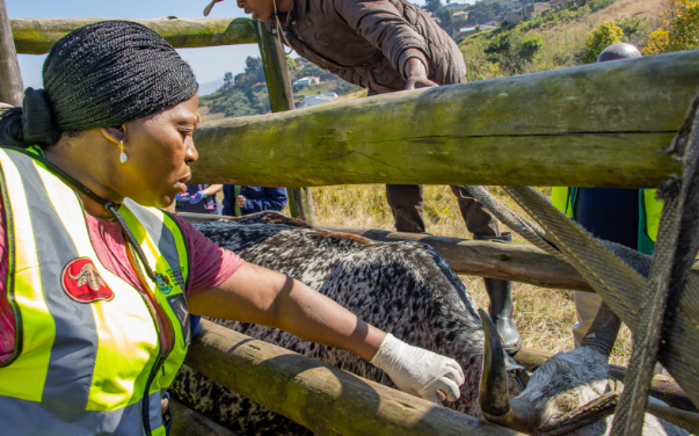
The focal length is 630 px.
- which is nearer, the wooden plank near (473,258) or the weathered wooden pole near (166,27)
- Closer: the wooden plank
